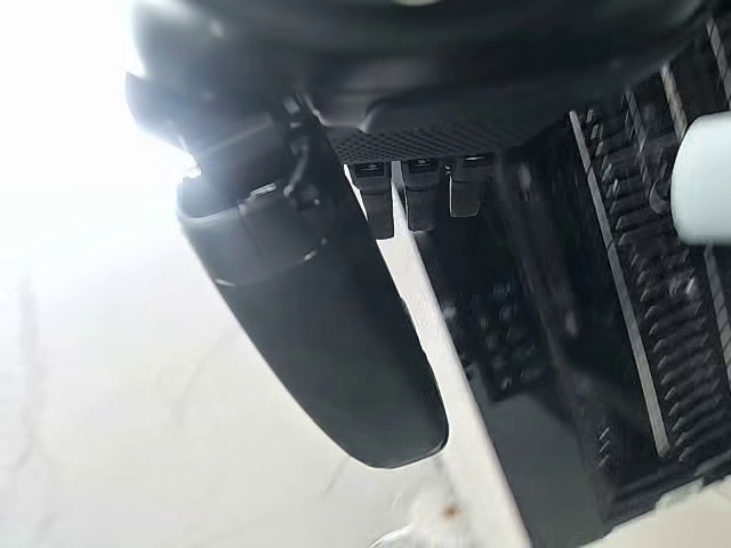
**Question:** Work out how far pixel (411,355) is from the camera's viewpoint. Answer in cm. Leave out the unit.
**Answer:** 7.1

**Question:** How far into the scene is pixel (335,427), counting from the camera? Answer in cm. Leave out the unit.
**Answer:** 7.4

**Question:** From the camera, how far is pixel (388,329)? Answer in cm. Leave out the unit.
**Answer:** 6.5

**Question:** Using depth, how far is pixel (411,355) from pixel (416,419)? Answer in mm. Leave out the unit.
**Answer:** 16

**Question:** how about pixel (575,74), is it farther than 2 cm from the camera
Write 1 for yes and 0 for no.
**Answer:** 1

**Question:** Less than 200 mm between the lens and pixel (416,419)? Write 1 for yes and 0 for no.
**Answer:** 1

